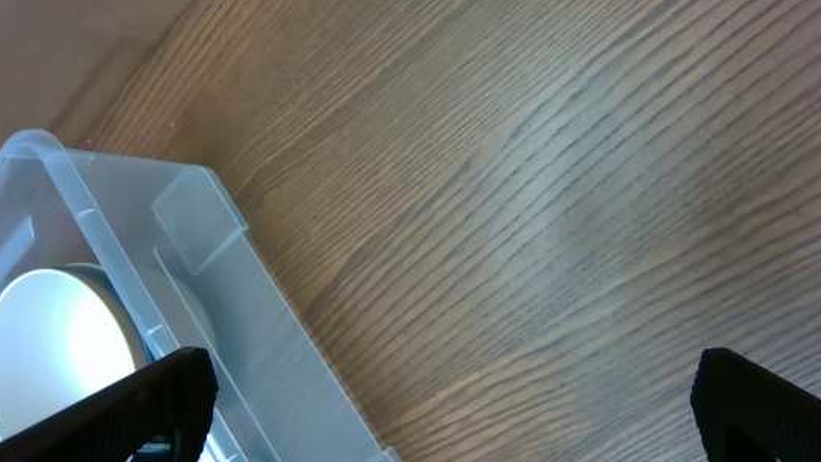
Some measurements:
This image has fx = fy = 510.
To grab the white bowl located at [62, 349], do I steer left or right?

Left, no doubt.

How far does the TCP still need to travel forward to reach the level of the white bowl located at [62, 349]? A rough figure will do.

The white bowl located at [62, 349]: 23cm.

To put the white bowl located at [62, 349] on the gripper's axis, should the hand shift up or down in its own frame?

Move down.

